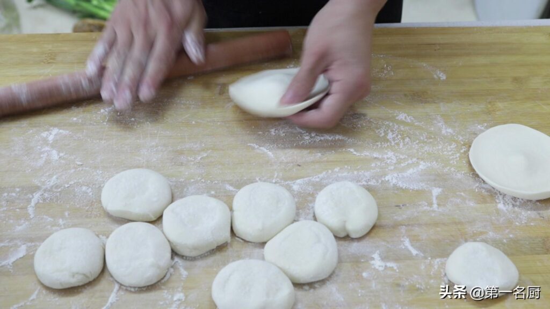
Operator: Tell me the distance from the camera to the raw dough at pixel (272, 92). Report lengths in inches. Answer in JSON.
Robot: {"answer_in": 27.5}
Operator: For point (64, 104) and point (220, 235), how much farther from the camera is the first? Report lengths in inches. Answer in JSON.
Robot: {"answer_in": 4.1}
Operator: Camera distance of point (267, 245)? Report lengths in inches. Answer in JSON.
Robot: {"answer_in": 24.5}
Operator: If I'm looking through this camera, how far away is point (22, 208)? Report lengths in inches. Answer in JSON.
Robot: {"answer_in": 25.6}
